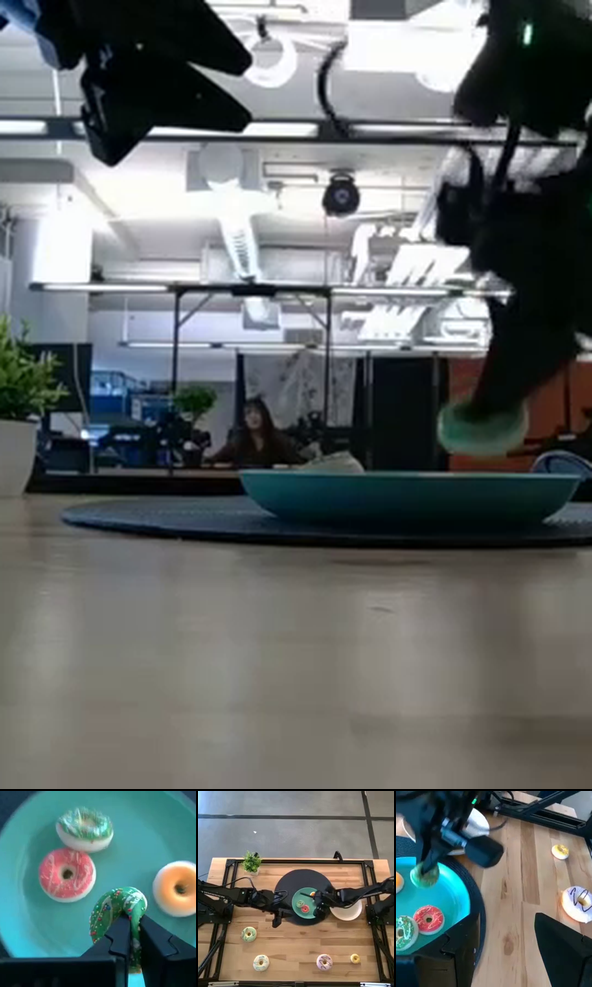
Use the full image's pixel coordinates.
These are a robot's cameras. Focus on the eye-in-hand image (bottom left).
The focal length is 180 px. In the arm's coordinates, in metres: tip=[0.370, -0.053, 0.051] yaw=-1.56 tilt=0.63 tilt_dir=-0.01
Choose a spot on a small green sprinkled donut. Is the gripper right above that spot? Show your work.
Small green sprinkled donut: at (117, 913)
Spot straight below the gripper: (129, 924)
Error right in the picture ≈ -0.010 m
Error up in the picture ≈ 0.001 m
Picture right, in the arm's axes = (cos(yaw), sin(yaw)) = (cos(-1.56), sin(-1.56)) = (0.011, -1.000)
Picture up, in the arm's axes = (-sin(yaw), cos(yaw)) = (1.000, 0.011)
Move = error right × picture right + error up × picture up = -0.010 × (0.011, -1.000) + 0.001 × (1.000, 0.011) = (0.001, 0.010) m
Goal = tip + move = (0.370, -0.053) + (0.001, 0.010) = (0.371, -0.043) m
Distance to move = √(0.001² + 0.010²) = 0.010 m
Lined up (within 0.02 m)? 0.010 < 0.02, so yes
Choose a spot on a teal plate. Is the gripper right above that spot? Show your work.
Teal plate: at (12, 861)
Spot straight below the gripper: (129, 924)
Error right in the picture ≈ -0.101 m
Error up in the picture ≈ 0.050 m
Picture right, in the arm's axes = (cos(yaw), sin(yaw)) = (cos(-1.56), sin(-1.56)) = (0.011, -1.000)
Picture up, in the arm's axes = (-sin(yaw), cos(yaw)) = (1.000, 0.011)
Move = error right × picture right + error up × picture up = -0.101 × (0.011, -1.000) + 0.050 × (1.000, 0.011) = (0.049, 0.102) m
Goal = tip + move = (0.370, -0.053) + (0.049, 0.102) = (0.419, 0.049) m
Distance to move = √(0.049² + 0.102²) = 0.113 m
Lined up (within 0.02 m)? 0.113 ≥ 0.02, so no
